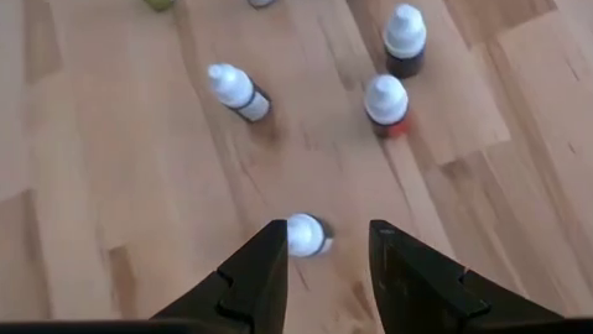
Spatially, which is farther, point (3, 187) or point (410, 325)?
point (3, 187)

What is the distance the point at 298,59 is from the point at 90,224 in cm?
15.3

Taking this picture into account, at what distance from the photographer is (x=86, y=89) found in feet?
0.82

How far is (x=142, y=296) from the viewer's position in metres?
0.21

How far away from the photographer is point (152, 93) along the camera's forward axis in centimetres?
23.8

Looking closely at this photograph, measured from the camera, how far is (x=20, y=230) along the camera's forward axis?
0.24 metres

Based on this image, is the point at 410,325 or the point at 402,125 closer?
the point at 410,325

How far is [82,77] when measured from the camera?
0.25 metres

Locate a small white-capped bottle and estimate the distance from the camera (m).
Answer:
(306,236), 0.157 m

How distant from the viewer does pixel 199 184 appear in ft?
0.72

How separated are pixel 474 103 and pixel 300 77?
0.09 metres

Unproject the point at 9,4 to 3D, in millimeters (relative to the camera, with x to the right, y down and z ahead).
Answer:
(-207, -117, 283)

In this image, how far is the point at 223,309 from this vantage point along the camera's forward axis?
0.06m

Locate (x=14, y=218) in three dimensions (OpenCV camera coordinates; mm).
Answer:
(-177, 32, 246)

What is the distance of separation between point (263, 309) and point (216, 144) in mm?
162

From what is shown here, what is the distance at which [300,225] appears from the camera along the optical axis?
15.7cm
